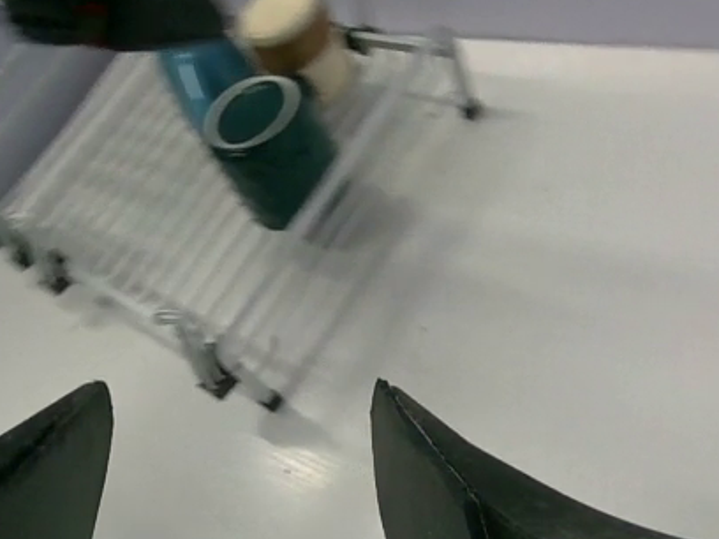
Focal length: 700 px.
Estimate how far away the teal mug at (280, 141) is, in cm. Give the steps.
Real size ≈ 7.6 cm
Endpoints: (228, 175), (319, 118)
Size in pixels = sqrt((319 - 228)^2 + (175 - 118)^2) = 107 px
Depth = focal length * real size / size in pixels = 700 * 7.6 / 107 = 49.7 cm
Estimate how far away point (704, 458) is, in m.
0.383
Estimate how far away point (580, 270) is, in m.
0.469
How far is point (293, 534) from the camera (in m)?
0.465
